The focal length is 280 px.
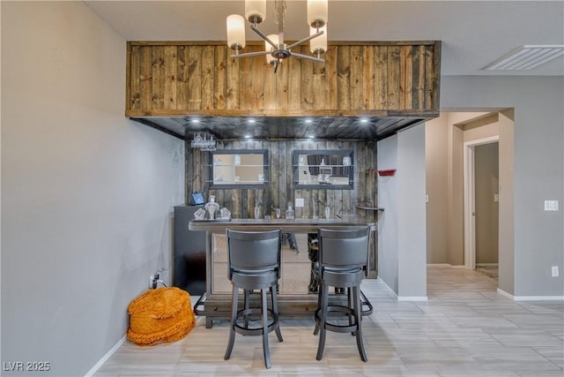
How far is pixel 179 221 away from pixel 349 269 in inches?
93.8

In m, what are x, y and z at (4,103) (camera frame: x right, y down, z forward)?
(-1.50, -0.46, 1.51)

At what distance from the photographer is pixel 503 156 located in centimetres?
377

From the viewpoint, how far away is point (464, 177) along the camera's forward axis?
4.95 meters

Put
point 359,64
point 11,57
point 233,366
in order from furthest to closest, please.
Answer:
point 359,64 > point 233,366 > point 11,57

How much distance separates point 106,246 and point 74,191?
1.94 ft

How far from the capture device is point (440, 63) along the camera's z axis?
2.70 metres

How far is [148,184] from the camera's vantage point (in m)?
3.14

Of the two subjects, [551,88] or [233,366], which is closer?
[233,366]

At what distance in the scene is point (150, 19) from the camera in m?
2.35

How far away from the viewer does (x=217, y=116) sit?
109 inches

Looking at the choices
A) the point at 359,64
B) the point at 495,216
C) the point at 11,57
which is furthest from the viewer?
the point at 495,216

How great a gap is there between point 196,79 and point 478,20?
8.37 ft

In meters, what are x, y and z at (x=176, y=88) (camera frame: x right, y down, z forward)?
(-1.03, -0.98, 2.73)

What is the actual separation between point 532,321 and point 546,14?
9.99 feet

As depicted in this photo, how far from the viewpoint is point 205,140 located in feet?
11.9

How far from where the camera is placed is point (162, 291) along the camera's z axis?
2869mm

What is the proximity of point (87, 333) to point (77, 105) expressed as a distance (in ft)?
5.66

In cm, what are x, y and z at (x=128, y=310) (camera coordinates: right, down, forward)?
(-149, 118, 270)

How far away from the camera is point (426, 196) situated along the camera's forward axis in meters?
5.04

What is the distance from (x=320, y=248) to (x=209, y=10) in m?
2.18

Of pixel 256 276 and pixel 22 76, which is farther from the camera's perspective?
pixel 256 276

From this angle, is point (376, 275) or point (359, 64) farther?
point (376, 275)
